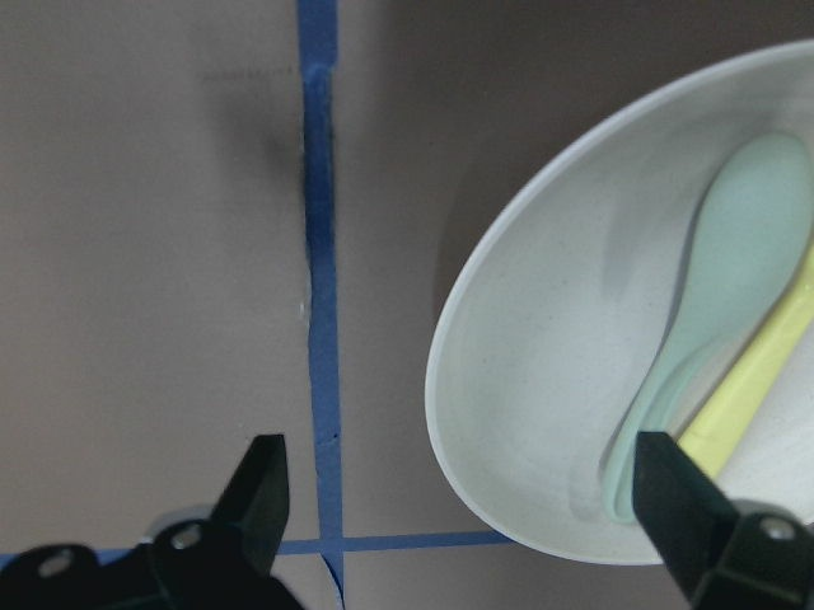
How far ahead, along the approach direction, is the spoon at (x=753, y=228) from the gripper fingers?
Measured along the approach axis, the fingertips are short of the spoon at (x=753, y=228) by 3.5 centimetres.
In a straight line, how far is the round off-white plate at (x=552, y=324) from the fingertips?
The gap between the jaw tips and the round off-white plate at (x=552, y=324) is about 6.7 centimetres.
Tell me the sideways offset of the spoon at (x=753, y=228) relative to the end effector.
The left-right offset of the spoon at (x=753, y=228) with respect to the end effector is 9.0 centimetres to the right.
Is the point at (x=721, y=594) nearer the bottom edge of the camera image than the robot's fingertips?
Yes.
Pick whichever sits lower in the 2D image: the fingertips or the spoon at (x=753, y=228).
In the 2D image, the fingertips appear lower than the spoon at (x=753, y=228).
